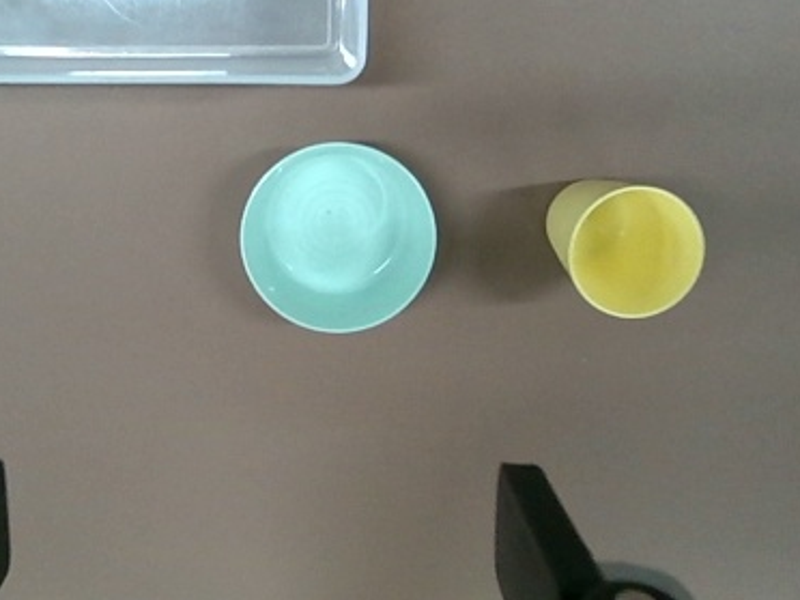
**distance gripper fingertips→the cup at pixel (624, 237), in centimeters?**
42.7 centimeters

